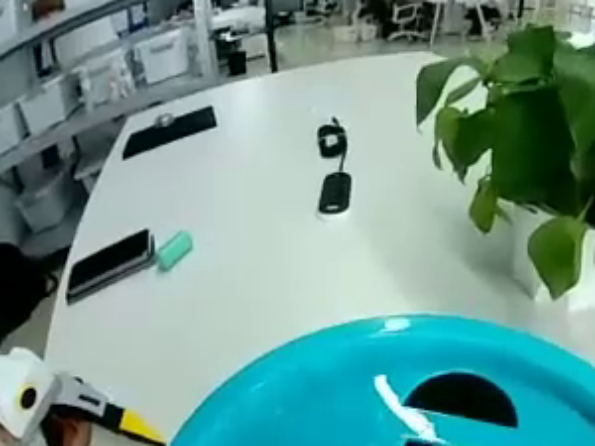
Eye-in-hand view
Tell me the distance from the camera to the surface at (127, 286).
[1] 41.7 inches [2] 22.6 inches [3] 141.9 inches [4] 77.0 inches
2
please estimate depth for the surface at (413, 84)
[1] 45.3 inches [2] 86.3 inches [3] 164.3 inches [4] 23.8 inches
1
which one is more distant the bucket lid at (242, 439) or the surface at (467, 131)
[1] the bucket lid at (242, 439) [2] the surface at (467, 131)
2
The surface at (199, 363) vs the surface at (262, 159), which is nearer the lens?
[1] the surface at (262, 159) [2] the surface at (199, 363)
2
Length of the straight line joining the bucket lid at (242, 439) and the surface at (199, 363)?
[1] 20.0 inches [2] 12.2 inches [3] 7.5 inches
2
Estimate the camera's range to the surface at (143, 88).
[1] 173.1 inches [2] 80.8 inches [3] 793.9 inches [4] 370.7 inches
2
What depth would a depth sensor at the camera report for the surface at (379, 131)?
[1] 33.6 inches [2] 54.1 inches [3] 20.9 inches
1
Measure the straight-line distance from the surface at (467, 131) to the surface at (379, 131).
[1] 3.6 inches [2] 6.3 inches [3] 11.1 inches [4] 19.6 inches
4
